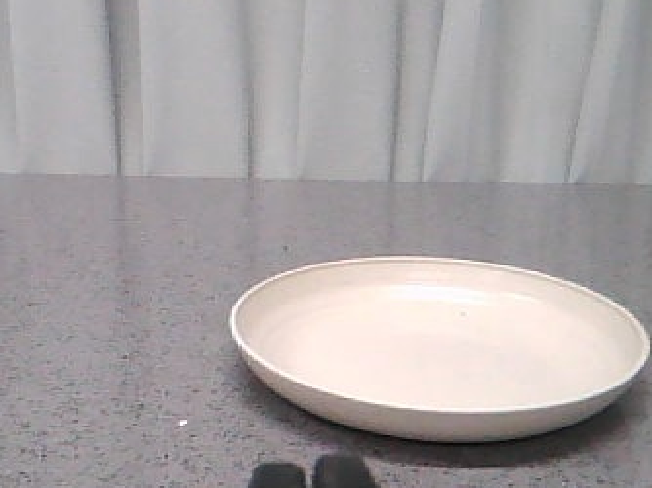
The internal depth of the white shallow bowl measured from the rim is 2.1 centimetres.
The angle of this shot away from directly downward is 73°.
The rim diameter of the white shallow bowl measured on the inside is 18.7 centimetres.
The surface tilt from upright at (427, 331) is 86°.
